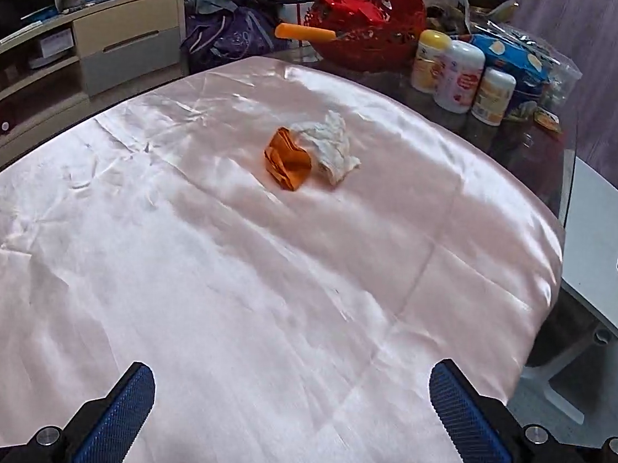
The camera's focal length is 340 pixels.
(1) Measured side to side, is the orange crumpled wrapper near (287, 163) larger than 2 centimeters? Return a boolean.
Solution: true
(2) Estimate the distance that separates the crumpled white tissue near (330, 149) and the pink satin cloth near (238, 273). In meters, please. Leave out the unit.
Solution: 0.13
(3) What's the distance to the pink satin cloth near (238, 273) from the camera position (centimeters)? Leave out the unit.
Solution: 23
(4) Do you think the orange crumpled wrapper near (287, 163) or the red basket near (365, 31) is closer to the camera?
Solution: orange crumpled wrapper
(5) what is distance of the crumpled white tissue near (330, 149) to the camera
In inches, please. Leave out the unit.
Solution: 10
